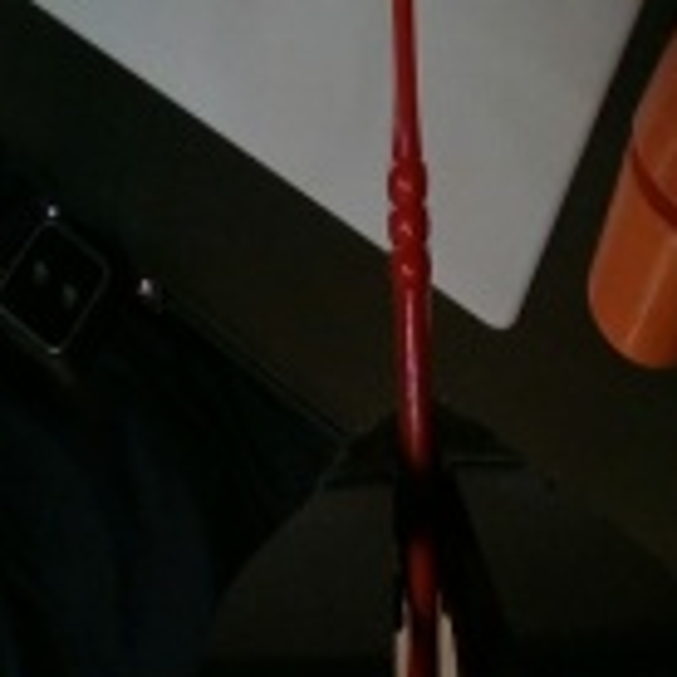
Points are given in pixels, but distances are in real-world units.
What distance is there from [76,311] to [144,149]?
0.084m

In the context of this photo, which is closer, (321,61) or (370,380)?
(321,61)

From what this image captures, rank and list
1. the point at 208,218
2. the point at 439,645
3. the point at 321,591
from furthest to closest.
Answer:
the point at 208,218, the point at 439,645, the point at 321,591

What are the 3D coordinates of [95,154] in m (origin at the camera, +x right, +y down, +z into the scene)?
(-0.108, -0.061, 0.348)

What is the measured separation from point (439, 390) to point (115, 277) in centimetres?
17.3

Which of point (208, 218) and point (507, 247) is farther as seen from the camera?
point (208, 218)

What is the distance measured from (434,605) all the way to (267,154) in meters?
0.194

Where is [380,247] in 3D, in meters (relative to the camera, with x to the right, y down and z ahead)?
(0.016, -0.025, 0.283)

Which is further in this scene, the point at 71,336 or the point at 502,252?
the point at 71,336

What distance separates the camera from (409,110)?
11.8 cm

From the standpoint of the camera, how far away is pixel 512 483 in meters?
0.105

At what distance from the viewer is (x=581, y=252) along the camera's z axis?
0.236 metres

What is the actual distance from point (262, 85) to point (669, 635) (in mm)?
223

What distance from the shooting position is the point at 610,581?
0.265ft

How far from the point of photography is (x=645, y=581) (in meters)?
0.080

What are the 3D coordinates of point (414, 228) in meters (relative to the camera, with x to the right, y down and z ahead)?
(0.012, -0.013, 0.117)

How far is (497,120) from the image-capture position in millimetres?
225

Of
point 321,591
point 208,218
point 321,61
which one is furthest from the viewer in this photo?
point 208,218

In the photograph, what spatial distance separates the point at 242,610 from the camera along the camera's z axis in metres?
0.081

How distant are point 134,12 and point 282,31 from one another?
0.066 metres

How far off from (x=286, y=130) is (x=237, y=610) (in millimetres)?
208

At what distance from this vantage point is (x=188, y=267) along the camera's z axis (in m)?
0.361

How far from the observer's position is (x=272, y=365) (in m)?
0.369
